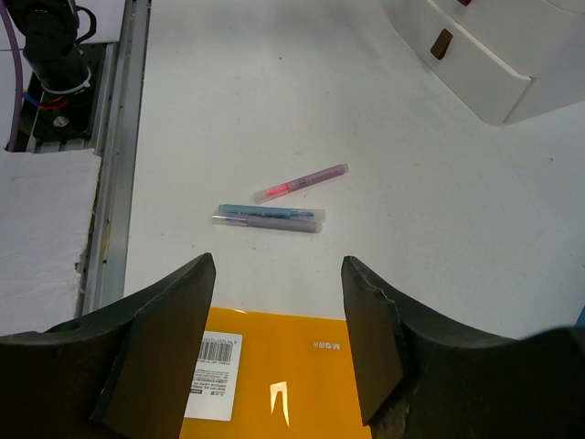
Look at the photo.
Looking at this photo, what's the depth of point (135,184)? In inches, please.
about 17in
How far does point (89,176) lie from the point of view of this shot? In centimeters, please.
about 43cm
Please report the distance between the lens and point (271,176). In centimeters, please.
about 44cm
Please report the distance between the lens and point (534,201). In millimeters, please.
about 427mm
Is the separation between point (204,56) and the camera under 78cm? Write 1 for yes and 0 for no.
1
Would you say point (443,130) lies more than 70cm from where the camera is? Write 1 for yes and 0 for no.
0
